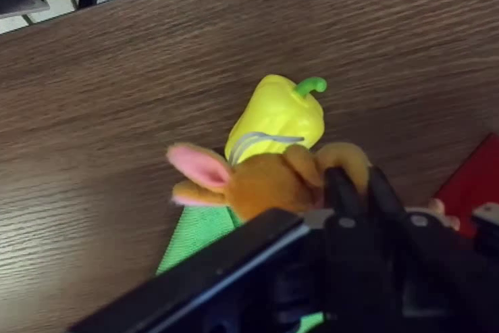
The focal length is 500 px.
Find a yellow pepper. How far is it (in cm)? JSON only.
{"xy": [281, 121], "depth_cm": 28.0}
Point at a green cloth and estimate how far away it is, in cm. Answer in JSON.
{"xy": [206, 222], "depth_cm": 33.2}
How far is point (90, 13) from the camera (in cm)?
29.6
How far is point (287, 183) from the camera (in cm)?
17.4
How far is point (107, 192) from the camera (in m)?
0.338
